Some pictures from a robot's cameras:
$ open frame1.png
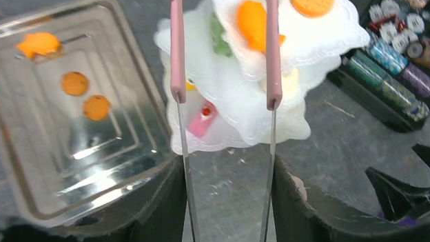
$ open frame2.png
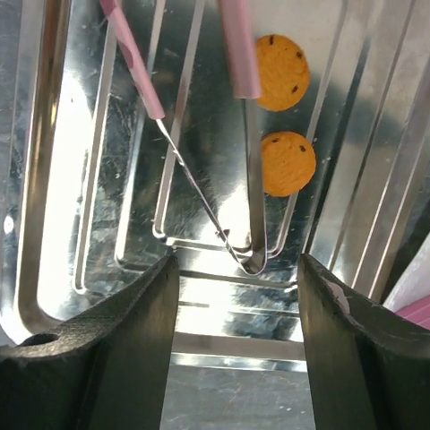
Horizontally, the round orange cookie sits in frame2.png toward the right.
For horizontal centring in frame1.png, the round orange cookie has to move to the right.
